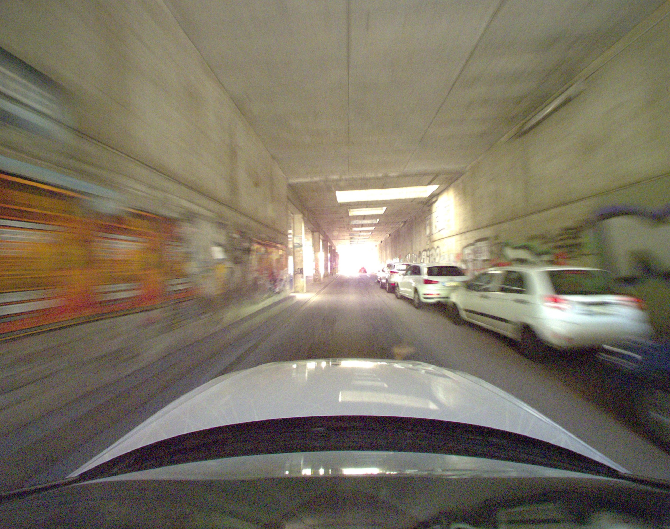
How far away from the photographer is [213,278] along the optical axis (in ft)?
14.7

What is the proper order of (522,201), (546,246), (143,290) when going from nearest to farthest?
1. (143,290)
2. (546,246)
3. (522,201)

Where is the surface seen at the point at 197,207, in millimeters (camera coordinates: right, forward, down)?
(-2292, 4027, -876)

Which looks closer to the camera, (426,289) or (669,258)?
(669,258)

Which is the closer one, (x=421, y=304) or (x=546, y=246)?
(x=546, y=246)

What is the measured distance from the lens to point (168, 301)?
3.32 m

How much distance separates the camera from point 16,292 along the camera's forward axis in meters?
1.81

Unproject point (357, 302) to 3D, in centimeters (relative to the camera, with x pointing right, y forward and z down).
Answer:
(76, 1038, 161)

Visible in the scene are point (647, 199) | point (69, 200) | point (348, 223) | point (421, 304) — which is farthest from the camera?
point (348, 223)

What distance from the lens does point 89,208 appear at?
2.31m

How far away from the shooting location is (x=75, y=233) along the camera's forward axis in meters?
2.23

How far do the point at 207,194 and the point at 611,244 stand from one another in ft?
23.9

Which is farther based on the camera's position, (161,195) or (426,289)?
(426,289)

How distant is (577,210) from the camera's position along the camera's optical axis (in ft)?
17.1

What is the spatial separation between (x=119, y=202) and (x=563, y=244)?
7903mm

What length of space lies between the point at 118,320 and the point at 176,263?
1057 millimetres

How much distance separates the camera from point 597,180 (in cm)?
480

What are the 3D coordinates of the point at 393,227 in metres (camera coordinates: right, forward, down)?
(5.15, 24.04, -3.34)

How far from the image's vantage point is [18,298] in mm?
1831

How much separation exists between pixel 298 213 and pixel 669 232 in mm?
11914

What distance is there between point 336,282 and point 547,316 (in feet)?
61.5

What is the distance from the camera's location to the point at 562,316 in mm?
3697

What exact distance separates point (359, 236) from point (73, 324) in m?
27.9
